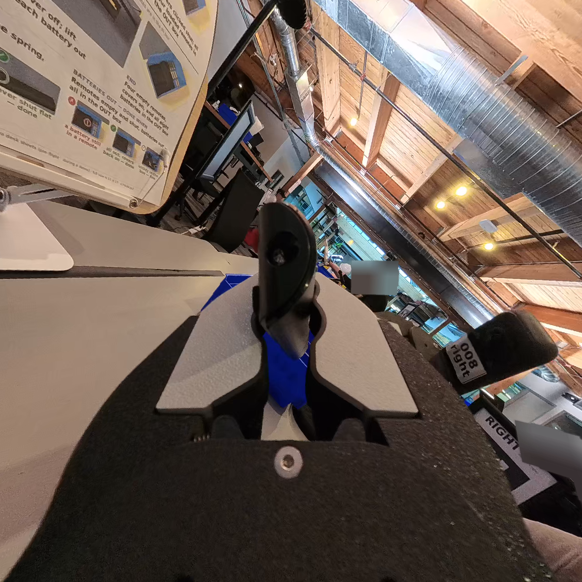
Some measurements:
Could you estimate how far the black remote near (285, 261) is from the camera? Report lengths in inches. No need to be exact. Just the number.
3
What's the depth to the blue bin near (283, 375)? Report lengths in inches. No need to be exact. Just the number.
19
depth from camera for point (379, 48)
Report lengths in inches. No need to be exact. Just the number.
87
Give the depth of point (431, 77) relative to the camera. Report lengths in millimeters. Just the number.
2024
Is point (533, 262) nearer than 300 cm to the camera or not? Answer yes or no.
No.
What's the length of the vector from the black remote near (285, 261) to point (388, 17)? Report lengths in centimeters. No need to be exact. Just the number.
309
